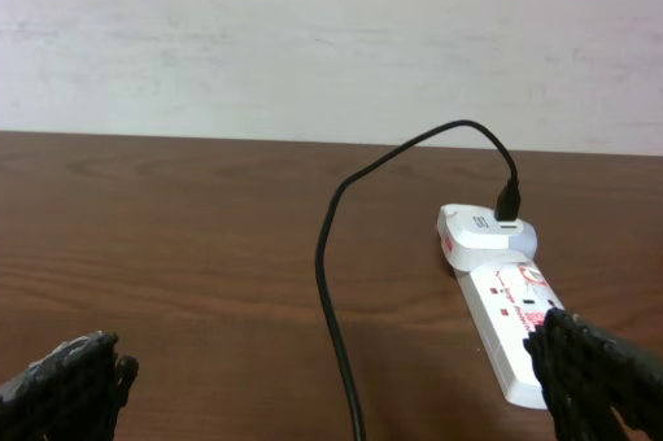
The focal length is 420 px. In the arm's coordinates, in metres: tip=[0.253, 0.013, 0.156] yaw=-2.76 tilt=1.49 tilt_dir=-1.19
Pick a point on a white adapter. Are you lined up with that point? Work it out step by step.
White adapter: at (489, 247)
Spot straight below the gripper: below the picture
Offset right in the picture ≈ 0.152 m
Offset up in the picture ≈ 0.223 m
Picture right, in the arm's axes = (cos(yaw), sin(yaw)) = (cos(-2.76), sin(-2.76)) = (-0.928, -0.372)
Picture up, in the arm's axes = (-sin(yaw), cos(yaw)) = (0.372, -0.928)
Move = offset right · picture right + offset up · picture up = 0.152 · (-0.928, -0.372) + 0.223 · (0.372, -0.928) = (-0.058, -0.263) m
New position = tip + move = (0.253, 0.013) + (-0.058, -0.263) = (0.195, -0.250) m
Length of the move = √((-0.058)² + (-0.263)²) = 0.269 m
Lined up (within 0.02 m)? 0.269 ≥ 0.02, so no
